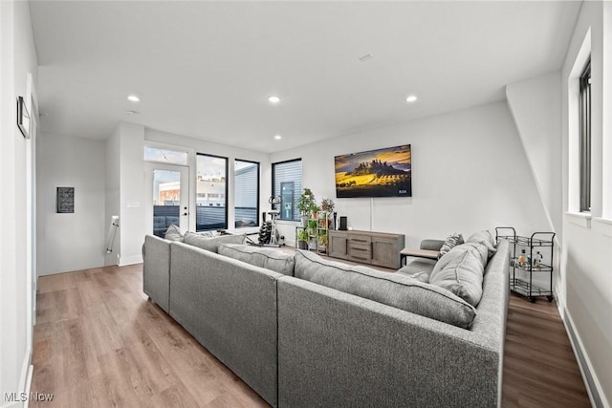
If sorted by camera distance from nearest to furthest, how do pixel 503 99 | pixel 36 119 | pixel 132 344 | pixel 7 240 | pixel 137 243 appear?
1. pixel 7 240
2. pixel 132 344
3. pixel 36 119
4. pixel 503 99
5. pixel 137 243

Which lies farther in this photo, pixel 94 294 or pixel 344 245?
pixel 344 245

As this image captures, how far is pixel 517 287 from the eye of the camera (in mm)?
3359

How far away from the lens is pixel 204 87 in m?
3.27

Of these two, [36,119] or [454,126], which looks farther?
[454,126]

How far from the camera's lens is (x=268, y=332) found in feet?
4.73

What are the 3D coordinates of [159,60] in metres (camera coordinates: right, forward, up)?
(-1.49, 2.65, 1.46)

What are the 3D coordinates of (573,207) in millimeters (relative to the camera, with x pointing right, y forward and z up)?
(2516, 2453, -36)

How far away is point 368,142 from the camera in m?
5.22

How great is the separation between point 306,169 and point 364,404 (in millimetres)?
5635

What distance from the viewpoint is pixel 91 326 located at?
246cm

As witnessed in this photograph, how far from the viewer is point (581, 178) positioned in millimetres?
2418

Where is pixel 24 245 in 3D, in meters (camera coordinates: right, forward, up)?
(-1.92, 1.78, -0.28)

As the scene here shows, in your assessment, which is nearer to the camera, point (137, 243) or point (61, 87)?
point (61, 87)

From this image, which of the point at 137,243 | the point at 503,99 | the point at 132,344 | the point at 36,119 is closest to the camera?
the point at 132,344

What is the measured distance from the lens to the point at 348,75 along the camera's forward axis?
9.77 ft

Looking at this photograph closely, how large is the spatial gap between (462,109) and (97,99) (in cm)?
534

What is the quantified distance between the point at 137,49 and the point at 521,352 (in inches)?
167

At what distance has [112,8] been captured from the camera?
6.39 ft

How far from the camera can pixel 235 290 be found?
167 centimetres

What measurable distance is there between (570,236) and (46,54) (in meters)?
5.18

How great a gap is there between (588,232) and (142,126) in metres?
6.04

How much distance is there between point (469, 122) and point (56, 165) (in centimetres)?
752
